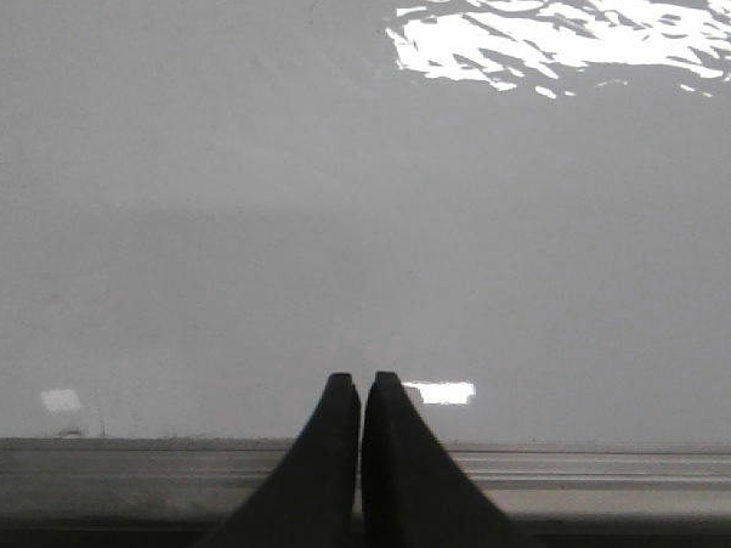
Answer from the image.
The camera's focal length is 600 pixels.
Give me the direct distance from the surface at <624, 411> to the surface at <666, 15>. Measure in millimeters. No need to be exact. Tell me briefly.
That's roughly 109 mm.
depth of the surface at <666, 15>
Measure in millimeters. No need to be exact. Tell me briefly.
166 mm, roughly.
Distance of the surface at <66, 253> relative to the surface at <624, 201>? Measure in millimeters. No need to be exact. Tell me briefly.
The distance is about 146 mm.
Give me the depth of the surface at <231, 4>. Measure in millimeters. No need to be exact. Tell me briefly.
I'd say 160 mm.
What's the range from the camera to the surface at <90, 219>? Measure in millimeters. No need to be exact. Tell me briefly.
It's roughly 157 mm from the lens.
